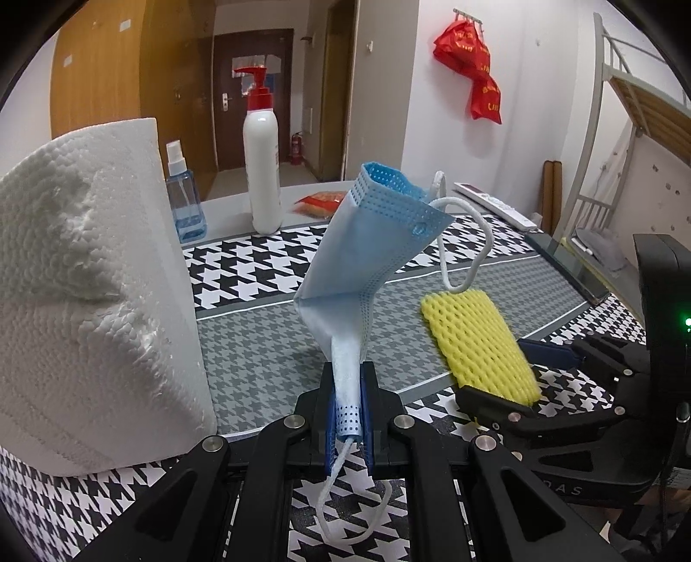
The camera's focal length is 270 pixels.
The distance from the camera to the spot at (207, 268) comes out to 24.8 centimetres.
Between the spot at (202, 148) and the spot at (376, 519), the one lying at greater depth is the spot at (202, 148).
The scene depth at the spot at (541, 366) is 17.8 centimetres.
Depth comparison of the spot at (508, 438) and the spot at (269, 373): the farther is the spot at (269, 373).
